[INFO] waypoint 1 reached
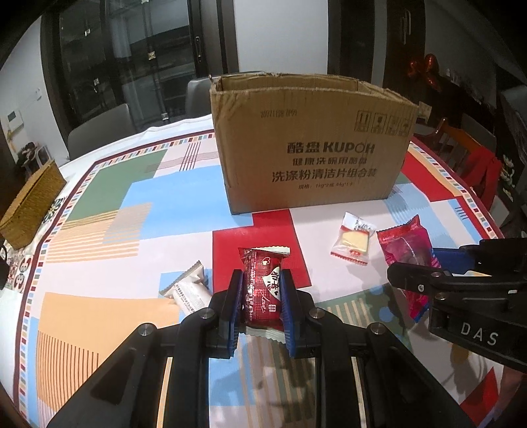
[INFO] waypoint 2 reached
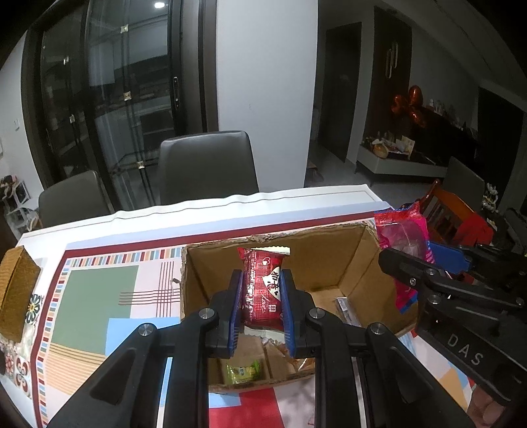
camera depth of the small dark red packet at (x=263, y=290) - 10.5 centimeters
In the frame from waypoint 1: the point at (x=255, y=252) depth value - 12.0 centimeters
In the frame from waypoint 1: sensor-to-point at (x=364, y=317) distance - 15.8 centimeters
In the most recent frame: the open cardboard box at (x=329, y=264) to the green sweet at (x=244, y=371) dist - 19.1 centimeters
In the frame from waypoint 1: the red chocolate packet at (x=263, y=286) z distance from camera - 10.6 centimeters
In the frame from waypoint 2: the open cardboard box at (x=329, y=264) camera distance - 27.6 centimeters
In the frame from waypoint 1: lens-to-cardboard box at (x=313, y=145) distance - 18.6 centimeters
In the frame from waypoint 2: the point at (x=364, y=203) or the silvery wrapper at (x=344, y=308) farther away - The point at (x=364, y=203)
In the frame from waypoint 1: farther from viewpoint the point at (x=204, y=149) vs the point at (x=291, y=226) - The point at (x=204, y=149)
